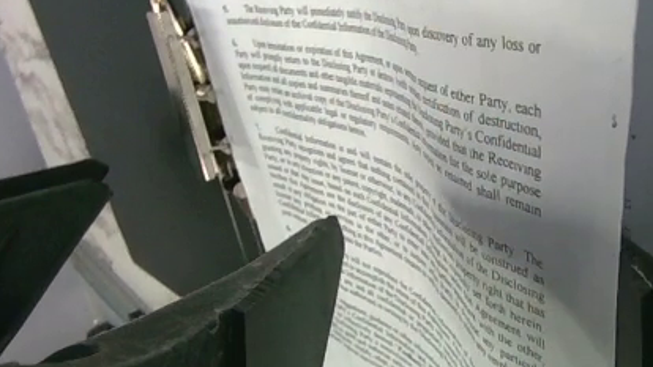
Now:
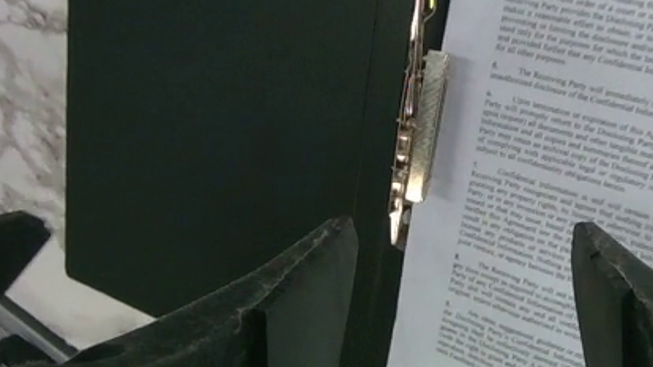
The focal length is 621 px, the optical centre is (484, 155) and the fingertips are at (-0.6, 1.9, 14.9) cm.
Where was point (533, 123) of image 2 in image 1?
[276, 68]
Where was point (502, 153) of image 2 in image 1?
[270, 109]
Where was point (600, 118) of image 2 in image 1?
[317, 47]
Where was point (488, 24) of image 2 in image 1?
out of view
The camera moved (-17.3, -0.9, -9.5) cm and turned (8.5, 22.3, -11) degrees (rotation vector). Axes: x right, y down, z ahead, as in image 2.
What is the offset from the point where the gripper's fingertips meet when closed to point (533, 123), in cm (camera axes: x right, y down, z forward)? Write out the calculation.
In image 1: (276, 68)
Lens distortion: small
Without the rotation = (276, 68) rotated by (-8.5, -22.3, 11) degrees = (-25, 78)
Disparity in x = -25 − 533 = -558 px
Pixels from centre = -25 − 484 = -509 px
Depth = (focal length × move right − pixels from centre × move ahead) / disparity = (621 × (-17.3) − (-509) × (-9.5)) / (-558) = (-10743.3 − 4835.5) / (-558) = -15578.8 / (-558) = 27.9 cm
Right of the camera = (x − centre x) × depth / focal length = (533 − 484) × 27.9 / 621 = 2.2 cm
Down from the camera = (y − centre y) × depth / focal length = (123 − 155) × 27.9 / 621 = -1.4 cm
Offset = (right, down, depth) − fingertips = (2.2, -1.4, 27.9) − (-0.6, 1.9, 14.9) = (2.8, -3.3, 13.0) cm
If I closed now, would that point be between the fingertips? no
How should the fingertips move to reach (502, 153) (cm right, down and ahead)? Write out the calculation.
In image 1: (270, 109)
Lens distortion: small
Without the rotation = (270, 109) rotated by (-8.5, -22.3, 11) degrees = (-50, 125)
Disparity in x = -50 − 502 = -552 px
Pixels from centre = -50 − 484 = -534 px
Depth = (focal length × move right − pixels from centre × move ahead) / disparity = (621 × (-17.3) − (-534) × (-9.5)) / (-552) = (-10743.3 − 5073) / (-552) = -15816.3 / (-552) = 28.7 cm
Right of the camera = (x − centre x) × depth / focal length = (502 − 484) × 28.7 / 621 = 0.8 cm
Down from the camera = (y − centre y) × depth / focal length = (153 − 155) × 28.7 / 621 = -0.1 cm
Offset = (right, down, depth) − fingertips = (0.8, -0.1, 28.7) − (-0.6, 1.9, 14.9) = (1.4, -2.0, 13.8) cm
If I closed now, would that point be between the fingertips? no
